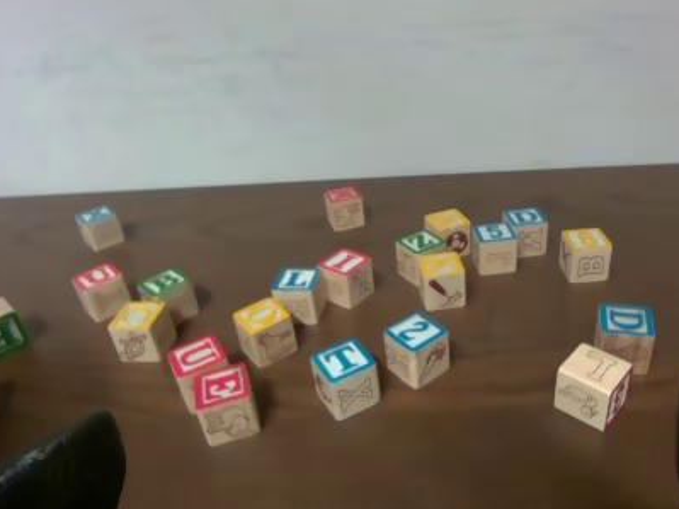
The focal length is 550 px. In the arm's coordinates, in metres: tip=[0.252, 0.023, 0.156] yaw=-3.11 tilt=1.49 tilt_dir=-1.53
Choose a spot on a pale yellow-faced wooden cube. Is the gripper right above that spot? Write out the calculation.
Pale yellow-faced wooden cube: pixel (142, 327)
Going straight down, the gripper lands: below the image
Offset right in the image ≈ -0.183 m
Offset up in the image ≈ 0.230 m
Image right, in the arm's axes = (cos(yaw), sin(yaw)) = (cos(-3.11), sin(-3.11)) = (-1.000, -0.032)
Image up, in the arm's axes = (-sin(yaw), cos(yaw)) = (0.032, -1.000)
Move = offset right · image right + offset up · image up = -0.183 · (-1.000, -0.032) + 0.230 · (0.032, -1.000) = (0.190, -0.224) m
New position = tip + move = (0.252, 0.023) + (0.190, -0.224) = (0.442, -0.201) m
Distance to move = √(0.190² + (-0.224)²) = 0.294 m
Lined up (within 0.02 m)? 0.294 ≥ 0.02, so no
